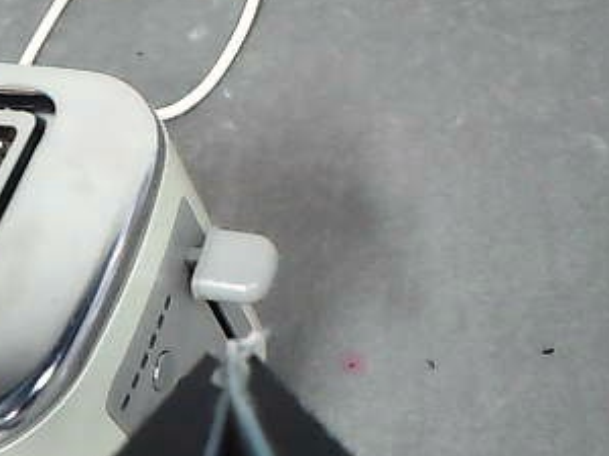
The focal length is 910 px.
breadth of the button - 2.8 cm.
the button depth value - 32.4 cm.
